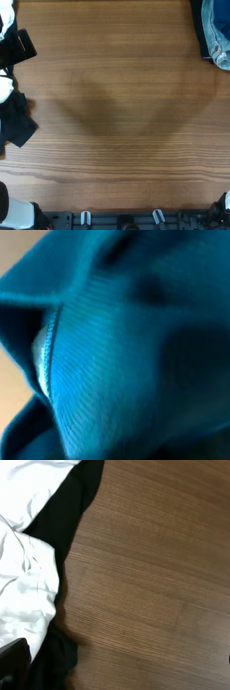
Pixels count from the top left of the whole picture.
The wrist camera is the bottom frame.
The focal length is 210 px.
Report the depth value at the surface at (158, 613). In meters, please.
About 0.323 m.
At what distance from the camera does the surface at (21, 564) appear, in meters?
About 0.285 m.
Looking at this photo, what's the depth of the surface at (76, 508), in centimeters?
About 32.0 cm.
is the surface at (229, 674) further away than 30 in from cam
No.
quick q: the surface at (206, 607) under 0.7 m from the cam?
Yes.
